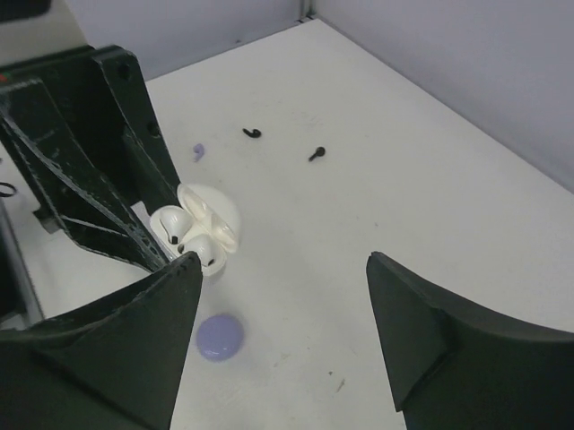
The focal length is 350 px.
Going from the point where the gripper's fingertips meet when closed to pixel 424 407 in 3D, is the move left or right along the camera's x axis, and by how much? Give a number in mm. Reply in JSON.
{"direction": "right", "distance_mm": 37}

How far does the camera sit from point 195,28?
72.8 cm

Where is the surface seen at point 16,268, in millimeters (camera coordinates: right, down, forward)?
(-342, 64, 434)

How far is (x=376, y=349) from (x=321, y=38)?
2.118 feet

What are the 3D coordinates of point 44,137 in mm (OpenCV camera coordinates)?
(-116, -38, 163)

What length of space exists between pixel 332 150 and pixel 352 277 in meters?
0.222

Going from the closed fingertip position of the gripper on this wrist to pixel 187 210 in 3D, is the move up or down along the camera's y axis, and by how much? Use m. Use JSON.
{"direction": "up", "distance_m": 0.022}

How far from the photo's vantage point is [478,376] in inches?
2.58

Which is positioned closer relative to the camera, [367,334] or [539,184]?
[367,334]

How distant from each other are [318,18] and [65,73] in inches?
31.07

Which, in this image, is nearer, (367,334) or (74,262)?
(367,334)

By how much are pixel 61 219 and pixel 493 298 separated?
18.33 inches

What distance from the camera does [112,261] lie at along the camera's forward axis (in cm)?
44.7

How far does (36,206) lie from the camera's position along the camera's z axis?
1.608 ft

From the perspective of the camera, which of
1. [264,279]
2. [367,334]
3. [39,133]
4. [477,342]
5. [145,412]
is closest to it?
[477,342]

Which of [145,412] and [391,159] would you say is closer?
[145,412]

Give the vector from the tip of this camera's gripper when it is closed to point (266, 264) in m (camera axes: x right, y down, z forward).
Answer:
(-0.026, 0.043, 0.302)

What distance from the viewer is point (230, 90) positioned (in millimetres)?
643

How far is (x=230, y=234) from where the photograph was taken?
6.93 inches

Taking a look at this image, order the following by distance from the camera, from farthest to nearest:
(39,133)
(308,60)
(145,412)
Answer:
1. (308,60)
2. (39,133)
3. (145,412)

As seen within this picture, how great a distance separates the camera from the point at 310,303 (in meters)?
0.425

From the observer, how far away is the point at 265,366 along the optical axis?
0.383 meters

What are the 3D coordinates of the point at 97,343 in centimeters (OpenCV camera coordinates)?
(-3.8, 2.5, 6.8)

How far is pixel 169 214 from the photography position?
180 mm

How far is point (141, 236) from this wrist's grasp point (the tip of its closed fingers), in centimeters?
8.4

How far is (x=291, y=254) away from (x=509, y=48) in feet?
1.492
